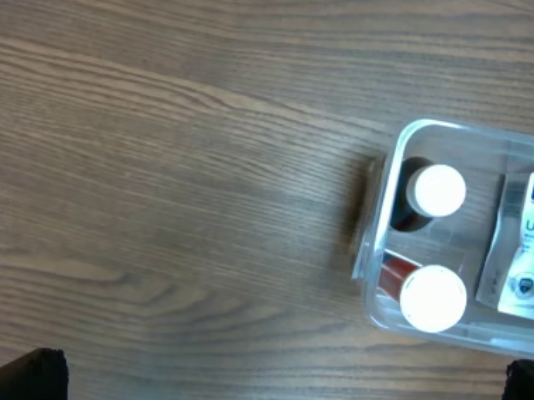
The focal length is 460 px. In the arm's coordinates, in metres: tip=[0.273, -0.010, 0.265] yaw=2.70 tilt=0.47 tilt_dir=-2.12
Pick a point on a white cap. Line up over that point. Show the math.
White cap: at (433, 290)
Where the gripper would land: (262, 258)
Offset right in the image: about 0.084 m
Offset up in the image: about -0.004 m
Image right, in the arm's axes = (cos(yaw), sin(yaw)) = (cos(2.70), sin(2.70)) = (-0.904, 0.427)
Image up, in the arm's axes = (-sin(yaw), cos(yaw)) = (-0.427, -0.904)
Move = offset right * image right + offset up * image up = 0.084 * (-0.904, 0.427) + (-0.004) * (-0.427, -0.904) = (-0.074, 0.039) m
Target = tip + move = (0.273, -0.010) + (-0.074, 0.039) = (0.199, 0.029) m
Distance to move = sqrt((-0.074)^2 + 0.039^2) = 0.084 m
Lined up already (within 0.02 m)? 0.084 >= 0.02, so no
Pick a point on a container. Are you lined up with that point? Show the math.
Container: at (489, 154)
Where the gripper would land: (262, 258)
Offset right in the image: about 0.150 m
Offset up in the image: about 0.076 m
Image right, in the arm's axes = (cos(yaw), sin(yaw)) = (cos(2.70), sin(2.70)) = (-0.904, 0.427)
Image up, in the arm's axes = (-sin(yaw), cos(yaw)) = (-0.427, -0.904)
Move = offset right * image right + offset up * image up = 0.150 * (-0.904, 0.427) + 0.076 * (-0.427, -0.904) = (-0.168, -0.005) m
Target = tip + move = (0.273, -0.010) + (-0.168, -0.005) = (0.105, -0.015) m
Distance to move = sqrt((-0.168)^2 + (-0.005)^2) = 0.168 m
Lined up (within 0.02 m)? 0.168 >= 0.02, so no
